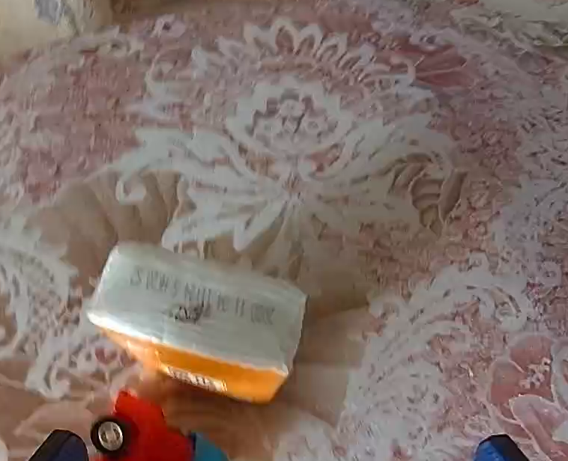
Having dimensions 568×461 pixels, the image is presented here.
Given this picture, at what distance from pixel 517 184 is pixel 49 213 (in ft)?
0.817

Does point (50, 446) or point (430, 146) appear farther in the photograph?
point (430, 146)

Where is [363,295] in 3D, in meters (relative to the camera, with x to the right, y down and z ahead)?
(0.034, 0.028, 0.194)

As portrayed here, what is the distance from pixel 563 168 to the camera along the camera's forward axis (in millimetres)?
257

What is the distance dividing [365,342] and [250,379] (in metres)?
0.080

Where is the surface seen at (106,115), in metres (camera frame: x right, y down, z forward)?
(-0.098, -0.067, 0.241)

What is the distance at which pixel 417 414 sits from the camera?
16.7 centimetres

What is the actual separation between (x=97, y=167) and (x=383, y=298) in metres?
0.152

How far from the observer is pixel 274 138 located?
0.783 feet

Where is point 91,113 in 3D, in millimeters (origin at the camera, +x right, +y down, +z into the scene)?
(-108, -69, 241)

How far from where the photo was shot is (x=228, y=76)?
0.868 ft

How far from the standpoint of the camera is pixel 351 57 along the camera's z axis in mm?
287

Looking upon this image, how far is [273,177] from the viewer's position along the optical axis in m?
0.224

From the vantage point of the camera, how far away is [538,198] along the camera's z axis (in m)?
0.237

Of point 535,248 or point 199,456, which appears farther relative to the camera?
point 535,248

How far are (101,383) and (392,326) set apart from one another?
12.2cm

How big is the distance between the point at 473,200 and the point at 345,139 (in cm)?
7.5

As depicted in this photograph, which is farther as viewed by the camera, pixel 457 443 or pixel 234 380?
pixel 457 443

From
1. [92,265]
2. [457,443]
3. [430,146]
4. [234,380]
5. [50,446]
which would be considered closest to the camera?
[50,446]

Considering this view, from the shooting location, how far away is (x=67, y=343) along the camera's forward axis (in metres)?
0.171

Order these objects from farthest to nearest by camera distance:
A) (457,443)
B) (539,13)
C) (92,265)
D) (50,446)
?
1. (539,13)
2. (92,265)
3. (457,443)
4. (50,446)

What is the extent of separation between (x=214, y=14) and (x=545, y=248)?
10.31 inches

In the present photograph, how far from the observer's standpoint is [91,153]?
0.225 m
